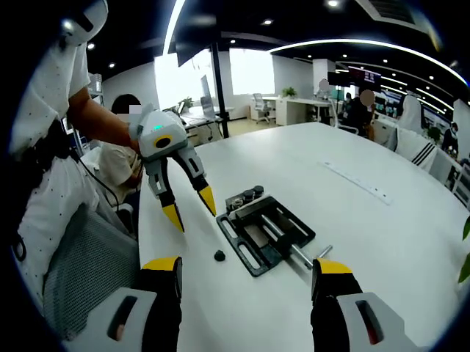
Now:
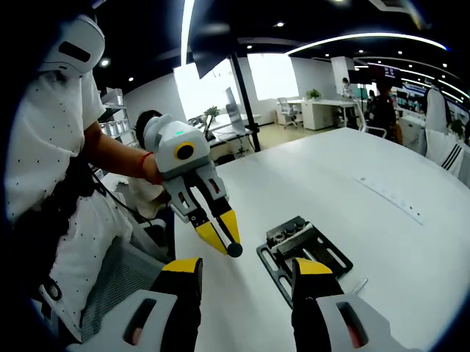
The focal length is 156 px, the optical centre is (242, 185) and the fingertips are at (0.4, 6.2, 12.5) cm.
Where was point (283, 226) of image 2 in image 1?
[242, 193]
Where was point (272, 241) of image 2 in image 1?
[231, 208]
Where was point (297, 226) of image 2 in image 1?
[255, 193]
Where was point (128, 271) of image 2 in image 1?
[92, 238]
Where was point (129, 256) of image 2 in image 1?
[94, 223]
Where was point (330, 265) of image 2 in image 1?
[290, 231]
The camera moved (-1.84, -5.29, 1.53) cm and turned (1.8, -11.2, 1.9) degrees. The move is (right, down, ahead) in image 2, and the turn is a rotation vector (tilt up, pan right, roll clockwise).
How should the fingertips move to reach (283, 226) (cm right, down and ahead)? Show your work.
In image 1: (242, 193)
Lens distortion: small
Corrected for the turn = (242, 193) rotated by (-1.8, 11.2, -1.9) degrees = (273, 198)
Disparity in y = 198 - 226 = -28 px
Pixels from centre = 198 - 185 = 13 px
Depth = (focal length * move down - pixels from centre * move ahead) / disparity = (156 * (-5.29) - 13 * 1.53) / (-28) = (-825.24 - 19.89) / (-28) = -845.13 / (-28) = 30.2 cm
Right of the camera ≈ 8.2 cm
Down from the camera ≈ 8.3 cm
Offset = (right, down, depth) - fingertips = (8.2, 8.3, 30.2) - (0.4, 6.2, 12.5) = (7.8, 2.1, 17.7) cm
Between the fingers? no
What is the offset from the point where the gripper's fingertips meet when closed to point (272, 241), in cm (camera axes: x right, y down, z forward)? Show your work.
In image 1: (231, 208)
Lens distortion: too large to triangulate
Depth ≈ 27.6 cm
Right of the camera ≈ 5.7 cm
Down from the camera ≈ 10.6 cm
Offset = (right, down, depth) - fingertips = (5.7, 10.6, 27.6) - (0.4, 6.2, 12.5) = (5.3, 4.4, 15.1) cm
Between the fingers? no
